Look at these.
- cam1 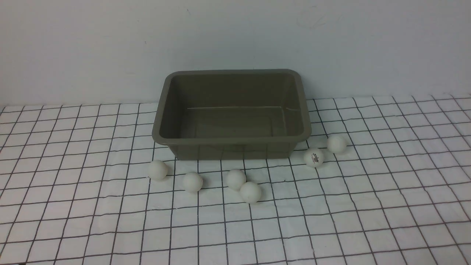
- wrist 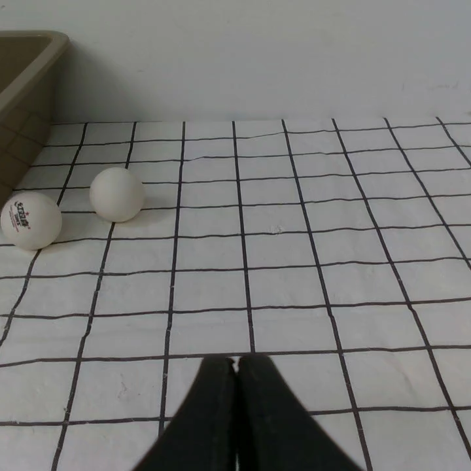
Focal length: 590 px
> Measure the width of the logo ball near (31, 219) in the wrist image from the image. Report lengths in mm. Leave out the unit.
40
